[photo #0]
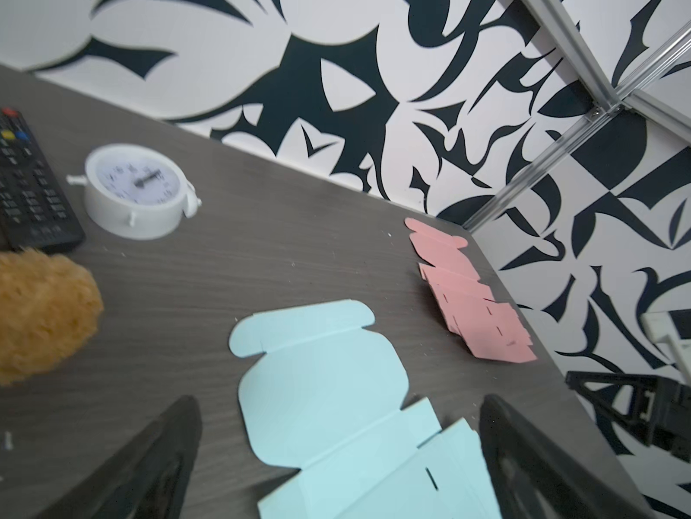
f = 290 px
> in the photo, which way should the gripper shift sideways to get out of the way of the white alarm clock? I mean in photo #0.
right
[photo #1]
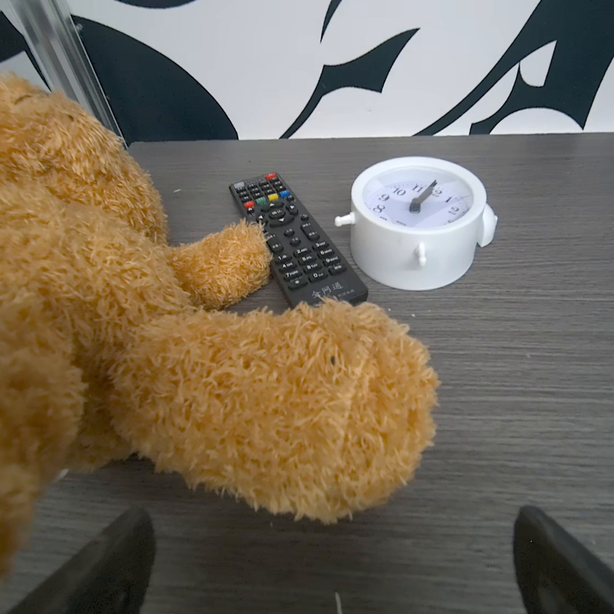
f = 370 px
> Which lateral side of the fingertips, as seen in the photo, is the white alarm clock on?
right
